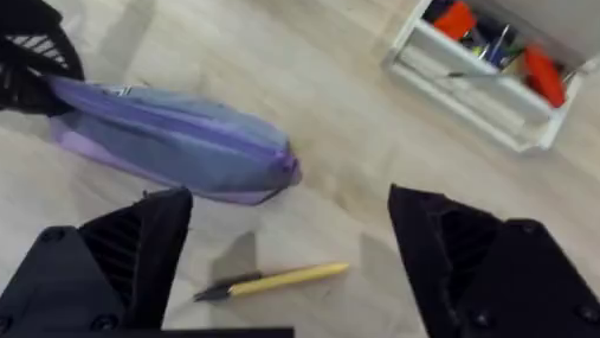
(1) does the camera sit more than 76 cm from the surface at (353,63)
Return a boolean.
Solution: False
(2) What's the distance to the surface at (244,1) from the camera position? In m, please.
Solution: Somewhere near 0.464 m.
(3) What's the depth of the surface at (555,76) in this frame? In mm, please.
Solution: Its depth is about 439 mm.
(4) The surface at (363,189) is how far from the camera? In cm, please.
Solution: That's 43.7 cm.
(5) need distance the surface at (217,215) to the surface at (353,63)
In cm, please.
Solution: About 21.4 cm, straight-line.
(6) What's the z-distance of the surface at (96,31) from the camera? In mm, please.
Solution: That's 436 mm.
